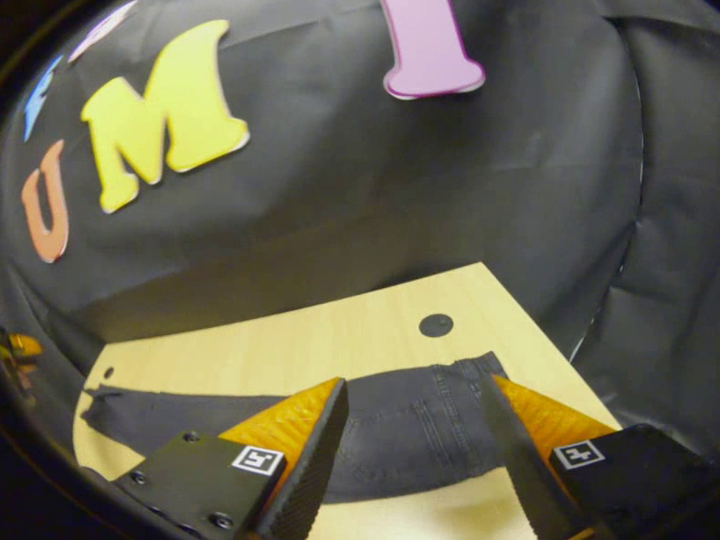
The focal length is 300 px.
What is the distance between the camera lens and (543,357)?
0.319 m

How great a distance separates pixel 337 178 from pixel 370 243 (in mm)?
143

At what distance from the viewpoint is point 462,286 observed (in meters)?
0.502

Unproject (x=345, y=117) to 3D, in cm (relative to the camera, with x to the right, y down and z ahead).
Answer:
(-3.0, -25.1, 37.6)

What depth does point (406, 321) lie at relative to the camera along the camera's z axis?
0.467 metres

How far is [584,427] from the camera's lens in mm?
68

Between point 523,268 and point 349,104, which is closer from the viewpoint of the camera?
point 349,104

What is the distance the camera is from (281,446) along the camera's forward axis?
0.083 metres

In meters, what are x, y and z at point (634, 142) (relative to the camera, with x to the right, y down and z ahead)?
(0.530, -0.293, 0.333)

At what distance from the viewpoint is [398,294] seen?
53.4 centimetres

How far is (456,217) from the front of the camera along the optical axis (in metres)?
0.492

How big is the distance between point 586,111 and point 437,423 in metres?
0.621

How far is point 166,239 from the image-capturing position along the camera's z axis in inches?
17.96

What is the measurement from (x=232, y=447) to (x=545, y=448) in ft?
0.334

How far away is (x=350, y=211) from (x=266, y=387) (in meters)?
0.348

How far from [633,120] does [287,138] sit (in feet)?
2.131

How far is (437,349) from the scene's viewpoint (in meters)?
0.397

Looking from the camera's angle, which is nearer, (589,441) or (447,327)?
(589,441)

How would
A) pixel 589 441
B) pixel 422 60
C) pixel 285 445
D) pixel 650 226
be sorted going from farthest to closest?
pixel 650 226, pixel 422 60, pixel 285 445, pixel 589 441

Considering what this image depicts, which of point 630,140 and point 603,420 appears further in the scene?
point 630,140

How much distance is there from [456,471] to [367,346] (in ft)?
0.839

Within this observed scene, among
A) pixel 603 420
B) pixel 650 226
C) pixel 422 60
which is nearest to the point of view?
pixel 603 420

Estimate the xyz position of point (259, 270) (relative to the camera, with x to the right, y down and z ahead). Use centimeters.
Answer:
(-18.4, 0.1, 51.6)
